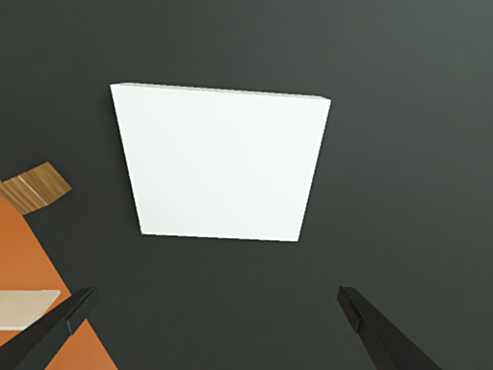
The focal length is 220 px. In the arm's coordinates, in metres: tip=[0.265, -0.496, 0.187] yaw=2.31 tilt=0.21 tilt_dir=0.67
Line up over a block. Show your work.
Block: pixel (34, 189)
Spot straight below the gripper: (236, 147)
Gap right in the picture ≈ -0.267 m
Gap up in the picture ≈ -0.060 m
Picture right, in the arm's axes = (cos(yaw), sin(yaw)) = (cos(2.31), sin(2.31)) = (-0.674, 0.739)
Picture up, in the arm's axes = (-sin(yaw), cos(yaw)) = (-0.739, -0.674)
Move = gap right * picture right + gap up * picture up = -0.267 * (-0.674, 0.739) + (-0.060) * (-0.739, -0.674) = (0.224, -0.157) m
Target = tip + move = (0.265, -0.496) + (0.224, -0.157) = (0.489, -0.653) m
Distance to move = sqrt(0.224^2 + (-0.157)^2) = 0.274 m
Lined up already (within 0.02 m)? 0.274 >= 0.02, so no
